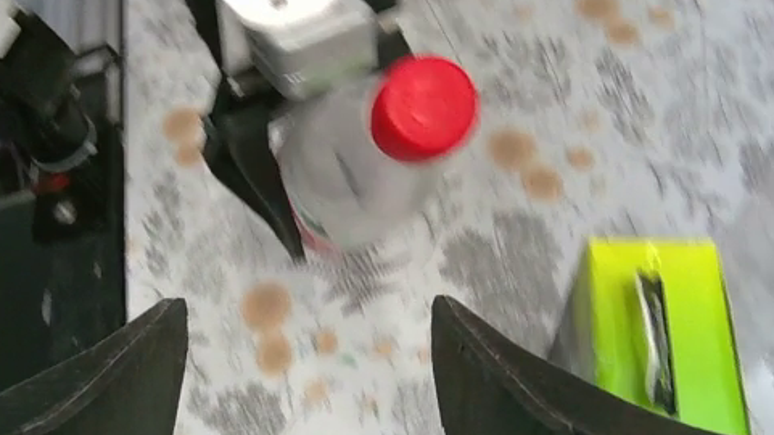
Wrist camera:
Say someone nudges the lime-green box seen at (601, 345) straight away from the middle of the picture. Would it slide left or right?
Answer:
right
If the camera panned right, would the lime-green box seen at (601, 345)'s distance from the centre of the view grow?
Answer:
no
